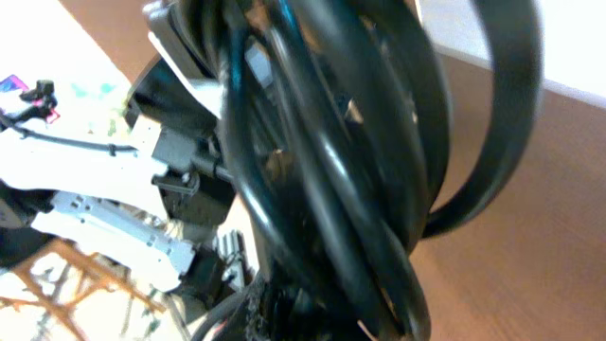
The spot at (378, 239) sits 74 mm from the camera.
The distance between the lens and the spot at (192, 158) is 260 mm.
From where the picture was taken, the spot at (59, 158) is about 301 mm away.
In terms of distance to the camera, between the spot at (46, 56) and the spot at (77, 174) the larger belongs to the spot at (46, 56).
